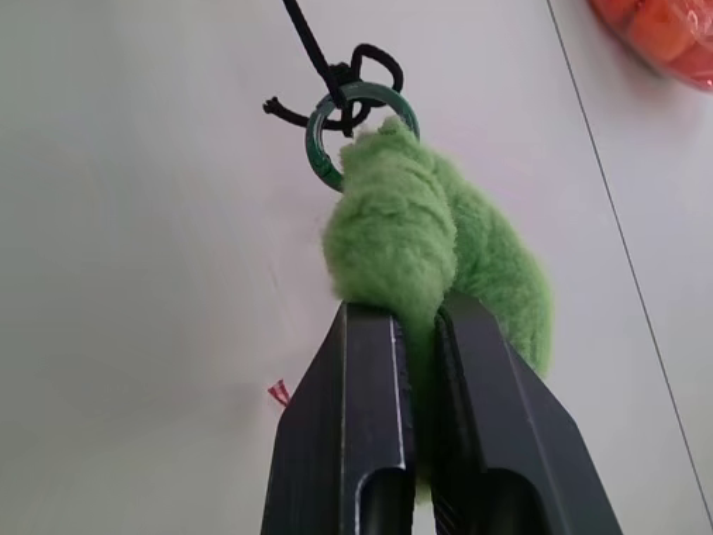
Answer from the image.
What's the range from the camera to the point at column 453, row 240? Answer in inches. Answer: about 3.6 inches
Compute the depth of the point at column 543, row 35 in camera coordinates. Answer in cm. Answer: about 27.3 centimeters
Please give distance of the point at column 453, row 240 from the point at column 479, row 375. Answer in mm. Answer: about 30 millimeters
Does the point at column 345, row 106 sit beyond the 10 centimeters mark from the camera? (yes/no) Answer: yes
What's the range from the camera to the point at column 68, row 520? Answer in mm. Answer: about 100 millimeters
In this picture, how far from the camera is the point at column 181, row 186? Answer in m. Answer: about 0.131 meters
